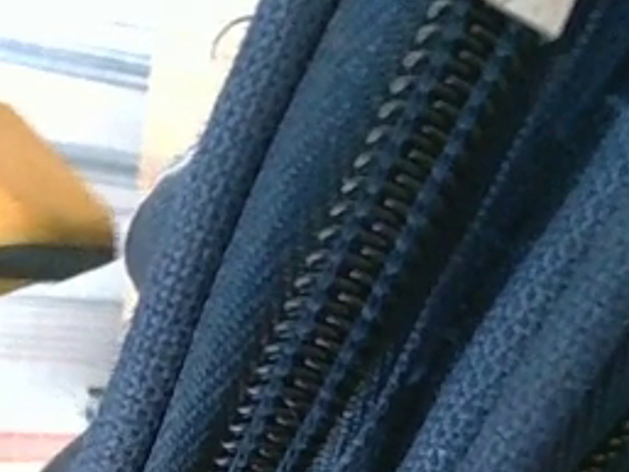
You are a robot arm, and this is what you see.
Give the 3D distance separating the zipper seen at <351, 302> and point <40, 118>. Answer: Roughly 68.4 centimetres.
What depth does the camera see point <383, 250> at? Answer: About 7.4 centimetres from the camera.
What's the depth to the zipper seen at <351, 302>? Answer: The camera is 7.5 centimetres from the zipper seen at <351, 302>.
